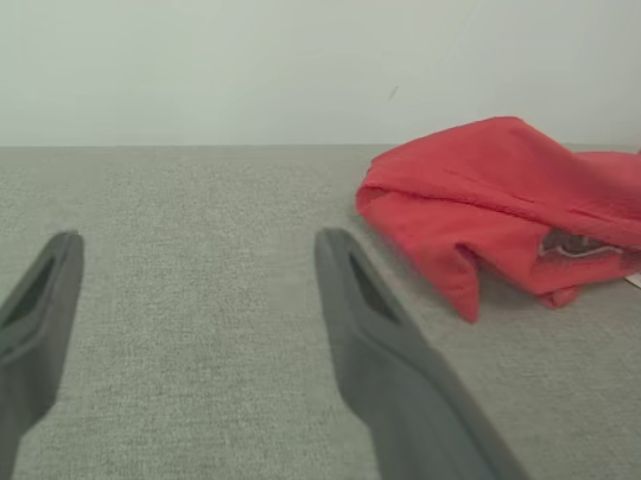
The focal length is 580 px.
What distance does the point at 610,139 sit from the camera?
0.79 metres

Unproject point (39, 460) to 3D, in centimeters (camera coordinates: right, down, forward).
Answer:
(-10.5, 8.4, 20.1)

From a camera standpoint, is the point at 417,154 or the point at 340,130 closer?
the point at 417,154

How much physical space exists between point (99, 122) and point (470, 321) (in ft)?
1.56

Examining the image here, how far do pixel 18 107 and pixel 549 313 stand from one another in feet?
1.79

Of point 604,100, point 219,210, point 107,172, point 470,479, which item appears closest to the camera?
point 470,479

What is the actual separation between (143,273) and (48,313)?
221mm

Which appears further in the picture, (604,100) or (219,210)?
(604,100)

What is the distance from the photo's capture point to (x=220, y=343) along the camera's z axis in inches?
10.39

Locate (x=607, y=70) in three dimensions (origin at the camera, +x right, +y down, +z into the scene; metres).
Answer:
(0.329, -0.200, 0.745)

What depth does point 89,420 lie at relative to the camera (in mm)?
219

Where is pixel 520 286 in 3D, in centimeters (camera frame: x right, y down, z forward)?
(9.4, 2.2, 30.4)

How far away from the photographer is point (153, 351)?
0.25 m

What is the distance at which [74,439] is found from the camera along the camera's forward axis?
21.1cm

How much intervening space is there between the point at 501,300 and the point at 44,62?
504mm

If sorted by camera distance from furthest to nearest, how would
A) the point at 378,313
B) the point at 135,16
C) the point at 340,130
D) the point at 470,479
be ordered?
the point at 340,130, the point at 135,16, the point at 378,313, the point at 470,479

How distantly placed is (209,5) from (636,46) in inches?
19.66

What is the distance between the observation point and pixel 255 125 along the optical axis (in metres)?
0.66

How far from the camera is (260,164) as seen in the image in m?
0.44

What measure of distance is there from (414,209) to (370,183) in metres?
0.04

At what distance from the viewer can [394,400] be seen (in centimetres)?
8.6

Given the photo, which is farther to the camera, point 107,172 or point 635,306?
point 107,172

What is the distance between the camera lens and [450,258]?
0.29 metres
